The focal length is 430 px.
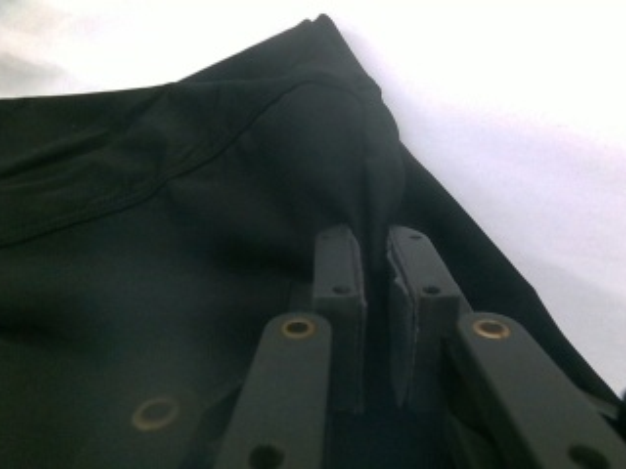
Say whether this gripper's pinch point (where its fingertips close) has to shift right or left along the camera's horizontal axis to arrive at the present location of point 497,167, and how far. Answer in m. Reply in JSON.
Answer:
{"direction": "right", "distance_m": 0.059}

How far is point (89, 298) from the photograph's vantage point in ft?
0.52

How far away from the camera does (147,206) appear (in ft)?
0.58

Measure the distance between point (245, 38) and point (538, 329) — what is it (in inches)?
8.17

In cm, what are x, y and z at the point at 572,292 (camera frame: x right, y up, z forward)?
(8.4, -1.9, 13.4)

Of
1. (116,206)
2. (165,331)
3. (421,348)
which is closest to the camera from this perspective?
(421,348)

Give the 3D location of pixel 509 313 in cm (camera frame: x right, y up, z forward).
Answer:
(5.8, -2.3, 12.2)

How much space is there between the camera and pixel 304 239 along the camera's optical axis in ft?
0.50

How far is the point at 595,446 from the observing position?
4.6cm

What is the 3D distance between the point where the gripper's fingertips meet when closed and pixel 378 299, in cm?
1.4

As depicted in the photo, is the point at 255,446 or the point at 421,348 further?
the point at 421,348

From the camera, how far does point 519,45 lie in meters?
0.19

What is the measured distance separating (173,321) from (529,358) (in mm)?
116

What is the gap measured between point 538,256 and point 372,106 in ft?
0.29

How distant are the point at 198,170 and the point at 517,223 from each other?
0.415ft

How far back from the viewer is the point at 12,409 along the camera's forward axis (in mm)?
138

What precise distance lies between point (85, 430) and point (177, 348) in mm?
33

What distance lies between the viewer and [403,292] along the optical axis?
0.08m

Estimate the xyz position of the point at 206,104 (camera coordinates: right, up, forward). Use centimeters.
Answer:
(-4.8, 5.9, 19.4)

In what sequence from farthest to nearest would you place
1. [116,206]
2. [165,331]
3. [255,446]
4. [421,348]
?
1. [116,206]
2. [165,331]
3. [421,348]
4. [255,446]

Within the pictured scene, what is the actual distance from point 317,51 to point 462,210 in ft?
0.35

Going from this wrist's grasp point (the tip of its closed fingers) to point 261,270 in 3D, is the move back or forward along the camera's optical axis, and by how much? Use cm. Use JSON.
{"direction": "forward", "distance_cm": 4.2}

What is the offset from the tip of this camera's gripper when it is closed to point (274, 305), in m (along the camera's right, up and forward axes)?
(-0.026, -0.015, 0.030)

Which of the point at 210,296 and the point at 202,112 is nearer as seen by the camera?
the point at 210,296

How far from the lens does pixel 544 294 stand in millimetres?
133

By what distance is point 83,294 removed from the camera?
0.16 meters
